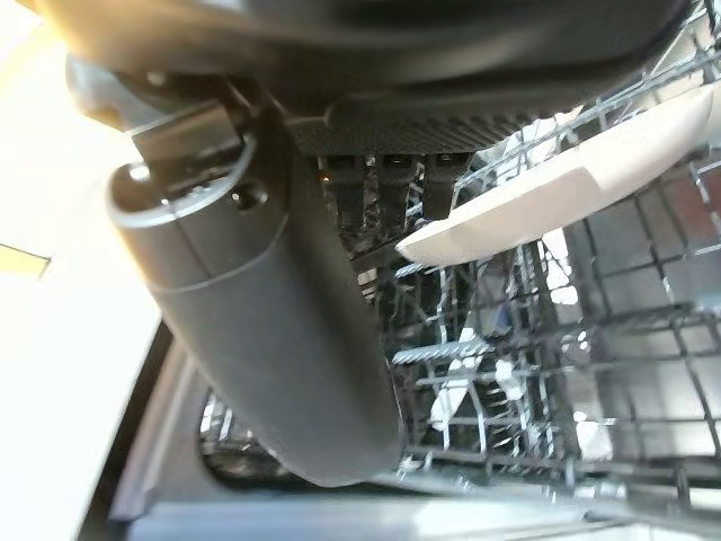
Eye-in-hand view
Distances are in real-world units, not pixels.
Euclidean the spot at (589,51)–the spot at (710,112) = 20.6 centimetres
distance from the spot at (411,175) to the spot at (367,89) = 7.3 centimetres
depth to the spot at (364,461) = 8.5 centimetres
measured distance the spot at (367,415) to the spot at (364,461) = 1.5 centimetres
